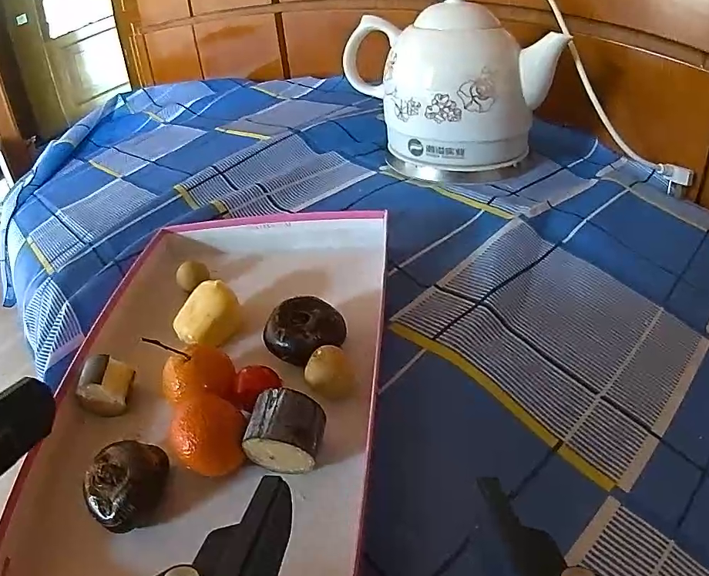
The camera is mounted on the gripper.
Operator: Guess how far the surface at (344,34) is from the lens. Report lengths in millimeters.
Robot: Approximately 721 mm
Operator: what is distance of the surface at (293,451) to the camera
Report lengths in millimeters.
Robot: Approximately 199 mm
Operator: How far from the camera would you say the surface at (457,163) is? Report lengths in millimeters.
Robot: Approximately 432 mm
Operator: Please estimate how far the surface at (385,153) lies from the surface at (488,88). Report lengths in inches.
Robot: Approximately 6.1 in
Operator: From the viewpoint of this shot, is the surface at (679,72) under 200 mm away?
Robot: No
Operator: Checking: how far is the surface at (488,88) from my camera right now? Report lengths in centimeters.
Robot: Approximately 38.4 cm
